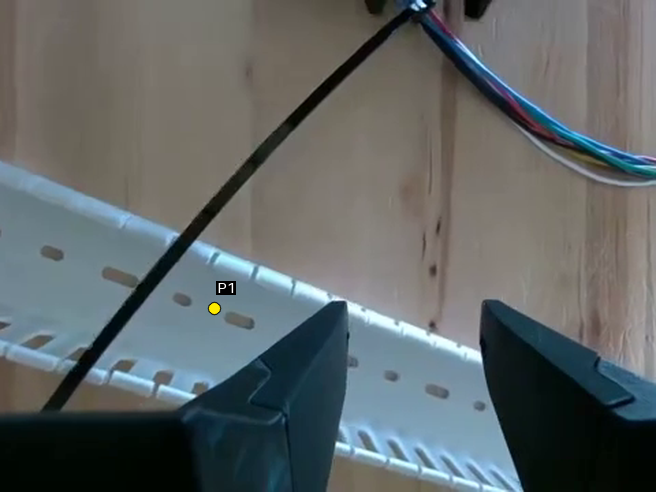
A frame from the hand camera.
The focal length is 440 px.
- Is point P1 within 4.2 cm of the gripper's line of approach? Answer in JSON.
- {"estimate": false}
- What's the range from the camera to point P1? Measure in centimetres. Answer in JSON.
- {"estimate_cm": 18.7}
